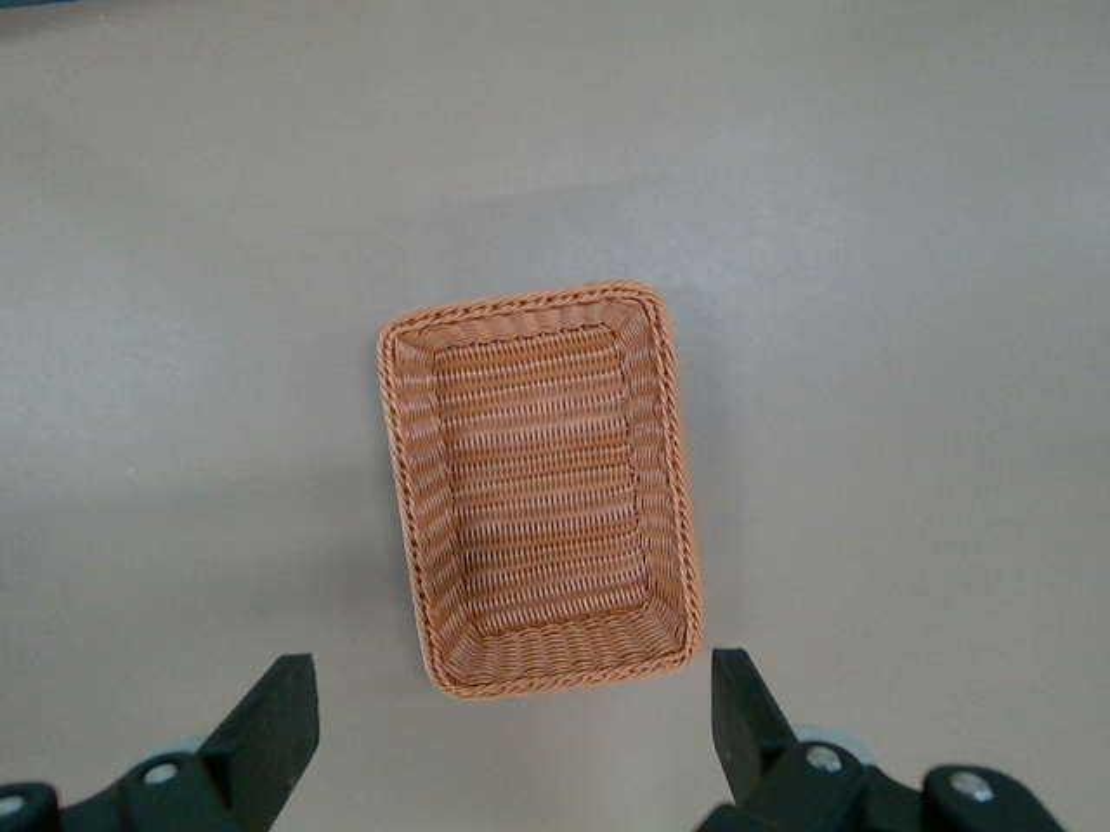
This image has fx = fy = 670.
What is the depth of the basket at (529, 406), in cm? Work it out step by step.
Physical size ~ 34.1 cm
Edges: (516, 296), (571, 684)
Apparent size = sqrt((571 - 516)**2 + (684 - 296)**2) = 392 px
Depth = focal length * physical size / apparent size = 670 * 34.1 / 392 = 58.3 cm
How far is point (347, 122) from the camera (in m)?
0.59
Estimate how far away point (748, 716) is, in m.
0.12
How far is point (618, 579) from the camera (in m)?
0.64
